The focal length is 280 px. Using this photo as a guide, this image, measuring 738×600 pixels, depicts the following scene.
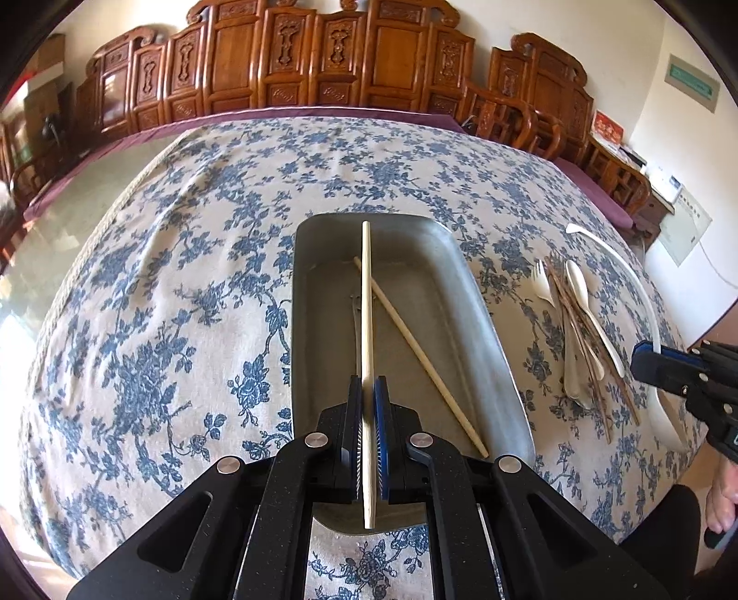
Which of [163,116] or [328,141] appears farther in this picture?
[163,116]

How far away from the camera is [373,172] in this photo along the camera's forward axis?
36.9 centimetres

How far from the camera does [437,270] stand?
241mm

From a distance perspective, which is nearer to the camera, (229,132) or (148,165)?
(148,165)

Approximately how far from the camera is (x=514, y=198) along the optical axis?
0.396m

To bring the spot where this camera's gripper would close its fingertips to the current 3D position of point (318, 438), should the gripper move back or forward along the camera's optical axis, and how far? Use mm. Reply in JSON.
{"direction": "back", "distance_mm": 50}

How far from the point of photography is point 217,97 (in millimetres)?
843

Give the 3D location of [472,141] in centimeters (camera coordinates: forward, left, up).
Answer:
(55.5, -24.8, 41.4)

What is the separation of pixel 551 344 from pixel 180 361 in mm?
324

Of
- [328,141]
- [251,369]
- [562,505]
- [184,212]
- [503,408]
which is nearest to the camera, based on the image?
[562,505]

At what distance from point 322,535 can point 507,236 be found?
36.5cm

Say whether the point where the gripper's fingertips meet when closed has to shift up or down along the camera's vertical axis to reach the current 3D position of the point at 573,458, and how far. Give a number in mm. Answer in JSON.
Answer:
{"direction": "down", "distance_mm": 85}

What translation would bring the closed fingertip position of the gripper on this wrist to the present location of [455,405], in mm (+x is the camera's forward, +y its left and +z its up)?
(53, -61, -29)

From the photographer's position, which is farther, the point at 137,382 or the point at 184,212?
the point at 184,212

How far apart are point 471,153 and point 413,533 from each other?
61.5cm

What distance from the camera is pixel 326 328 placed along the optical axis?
0.696 ft

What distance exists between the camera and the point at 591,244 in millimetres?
369

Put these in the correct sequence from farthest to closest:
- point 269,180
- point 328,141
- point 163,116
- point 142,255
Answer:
point 163,116, point 328,141, point 269,180, point 142,255

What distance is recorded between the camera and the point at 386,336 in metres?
0.214

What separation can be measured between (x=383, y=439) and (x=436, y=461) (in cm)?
1.9

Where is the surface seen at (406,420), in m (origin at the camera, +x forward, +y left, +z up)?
(0.092, -0.013, -0.037)

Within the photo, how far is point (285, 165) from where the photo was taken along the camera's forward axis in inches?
14.14

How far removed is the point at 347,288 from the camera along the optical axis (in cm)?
23.5

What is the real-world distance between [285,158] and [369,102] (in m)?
0.912

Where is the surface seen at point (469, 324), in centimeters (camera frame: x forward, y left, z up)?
(19.5, -7.2, -0.8)

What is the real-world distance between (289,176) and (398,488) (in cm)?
37.7

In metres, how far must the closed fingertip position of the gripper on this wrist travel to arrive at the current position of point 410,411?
0.037
